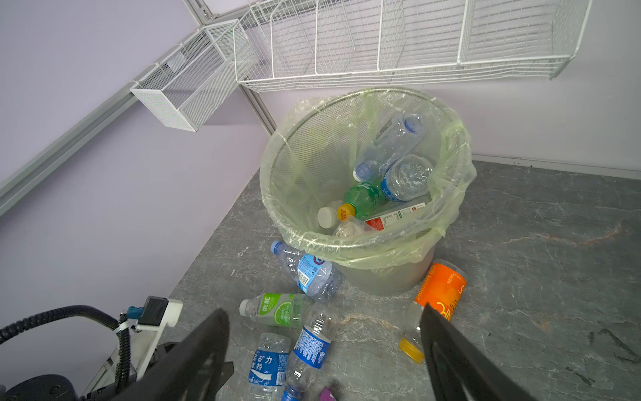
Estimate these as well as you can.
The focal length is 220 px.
Depth order question: does the point at column 461, row 163 come after the point at column 513, row 36 going away from the camera?
1: Yes
2: No
2
Check the photo: how much farther is the point at column 246, row 47 than the point at column 76, row 132?
1: 18 cm
2: 13 cm
3: 6 cm
4: 9 cm
2
I want to know how far the point at column 495, row 242 is from the camera.
1: 44 cm
2: 20 cm
3: 29 cm
1
Distance of the point at column 400, row 304 from the lens?
1: 12 cm
2: 23 cm
3: 44 cm
3
Measure the straight-line distance from the point at column 483, row 238 to the point at column 461, row 163.
1: 123 cm
2: 15 cm
3: 61 cm
4: 30 cm
4
